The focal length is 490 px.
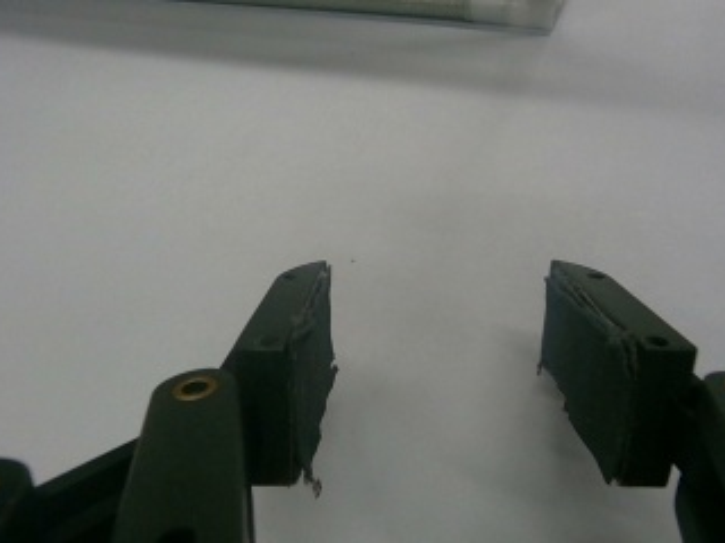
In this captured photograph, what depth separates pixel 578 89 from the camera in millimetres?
165

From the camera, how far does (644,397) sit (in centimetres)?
6.5

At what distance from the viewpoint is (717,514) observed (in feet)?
0.189

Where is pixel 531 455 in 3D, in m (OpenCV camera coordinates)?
(0.036, 0.040, 0.104)

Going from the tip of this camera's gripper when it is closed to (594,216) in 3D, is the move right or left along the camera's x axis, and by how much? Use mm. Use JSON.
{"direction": "right", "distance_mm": 49}

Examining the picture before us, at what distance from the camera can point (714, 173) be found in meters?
0.135

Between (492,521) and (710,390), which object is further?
(492,521)

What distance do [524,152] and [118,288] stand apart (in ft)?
0.433

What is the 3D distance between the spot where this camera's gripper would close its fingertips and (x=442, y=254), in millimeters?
29

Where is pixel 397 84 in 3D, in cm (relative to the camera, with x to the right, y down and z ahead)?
(1.3, -7.1, 18.5)

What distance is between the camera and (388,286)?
0.135m

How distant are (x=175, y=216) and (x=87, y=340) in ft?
0.154

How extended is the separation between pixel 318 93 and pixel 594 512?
0.164 meters

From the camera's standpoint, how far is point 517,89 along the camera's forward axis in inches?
6.73

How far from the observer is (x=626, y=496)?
3.65 inches

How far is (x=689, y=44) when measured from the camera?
0.168 meters

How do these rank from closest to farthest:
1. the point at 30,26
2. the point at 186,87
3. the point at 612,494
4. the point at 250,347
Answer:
the point at 250,347 < the point at 612,494 < the point at 186,87 < the point at 30,26

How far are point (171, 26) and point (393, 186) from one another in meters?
0.166

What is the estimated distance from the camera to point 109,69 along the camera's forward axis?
0.761 feet

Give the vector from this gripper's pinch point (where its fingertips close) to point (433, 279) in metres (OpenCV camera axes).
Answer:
(0.003, -0.004, 0.022)

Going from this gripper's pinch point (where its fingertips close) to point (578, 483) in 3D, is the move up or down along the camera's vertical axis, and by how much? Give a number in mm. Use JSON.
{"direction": "down", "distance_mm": 38}

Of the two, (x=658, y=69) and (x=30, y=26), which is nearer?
(x=658, y=69)

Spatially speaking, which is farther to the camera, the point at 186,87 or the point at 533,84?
the point at 186,87

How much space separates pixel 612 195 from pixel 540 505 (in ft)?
0.289

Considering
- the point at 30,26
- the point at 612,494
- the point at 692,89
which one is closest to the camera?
the point at 612,494

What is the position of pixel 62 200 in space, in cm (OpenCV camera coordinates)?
(-10.7, -2.6, 18.3)

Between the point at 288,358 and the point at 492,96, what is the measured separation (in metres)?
0.138
